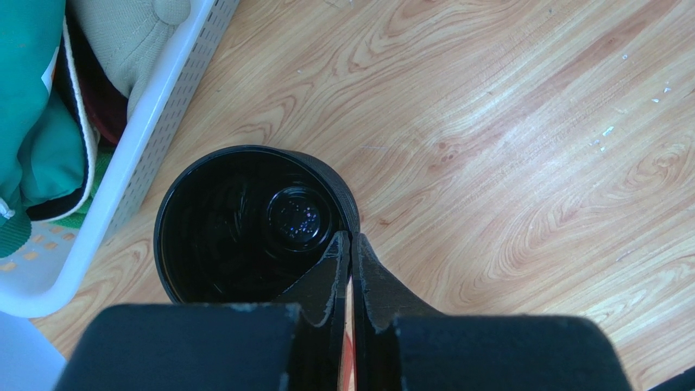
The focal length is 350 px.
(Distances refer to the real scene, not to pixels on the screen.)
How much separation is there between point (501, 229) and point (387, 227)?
9.4 cm

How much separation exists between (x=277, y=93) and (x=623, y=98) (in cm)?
26.6

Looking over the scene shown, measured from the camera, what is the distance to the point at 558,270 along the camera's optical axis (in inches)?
11.48

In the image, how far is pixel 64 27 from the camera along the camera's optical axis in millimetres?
154

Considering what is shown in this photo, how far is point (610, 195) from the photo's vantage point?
277 millimetres

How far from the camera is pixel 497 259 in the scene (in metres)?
0.295

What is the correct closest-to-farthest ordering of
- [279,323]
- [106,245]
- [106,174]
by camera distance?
[279,323]
[106,174]
[106,245]

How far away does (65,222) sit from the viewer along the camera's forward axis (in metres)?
0.261

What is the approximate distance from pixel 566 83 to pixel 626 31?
0.053 meters

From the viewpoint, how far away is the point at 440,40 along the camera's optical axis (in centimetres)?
26.7

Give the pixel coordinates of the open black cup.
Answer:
[221,235]

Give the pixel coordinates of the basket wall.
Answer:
(164, 114)

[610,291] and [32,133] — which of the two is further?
[610,291]

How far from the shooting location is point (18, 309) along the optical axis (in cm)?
21.9

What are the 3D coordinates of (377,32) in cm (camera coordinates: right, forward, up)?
(1.9, 27.0, 12.8)

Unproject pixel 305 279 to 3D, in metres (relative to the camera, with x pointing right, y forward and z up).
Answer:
(-0.012, 0.093, -0.021)

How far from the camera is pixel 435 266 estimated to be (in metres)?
0.300

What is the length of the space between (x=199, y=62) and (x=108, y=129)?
81 mm

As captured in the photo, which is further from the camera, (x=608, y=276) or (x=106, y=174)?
(x=608, y=276)
